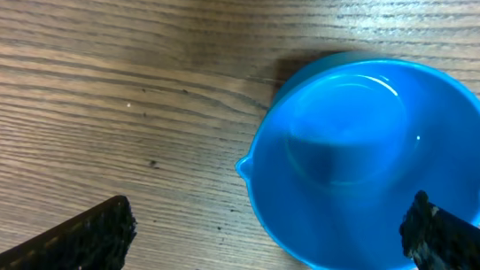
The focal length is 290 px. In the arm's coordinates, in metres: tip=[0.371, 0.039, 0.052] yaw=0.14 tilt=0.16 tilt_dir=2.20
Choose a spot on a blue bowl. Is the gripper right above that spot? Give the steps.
Blue bowl: pixel (377, 132)
Where the gripper would land: (277, 166)
Offset right in the picture: about 0.049 m
Offset up in the picture: about 0.008 m
Picture right, in the arm's axes = (cos(yaw), sin(yaw)) = (cos(0.14), sin(0.14)) = (0.990, 0.140)
Picture up, in the arm's axes = (-sin(yaw), cos(yaw)) = (-0.140, 0.990)
Move = offset right * picture right + offset up * picture up = 0.049 * (0.990, 0.140) + 0.008 * (-0.140, 0.990) = (0.047, 0.015) m
Target = tip + move = (0.371, 0.039) + (0.047, 0.015) = (0.418, 0.054) m
Distance to move = sqrt(0.047^2 + 0.015^2) = 0.049 m
Lined up (within 0.02 m)? 0.049 >= 0.02, so no
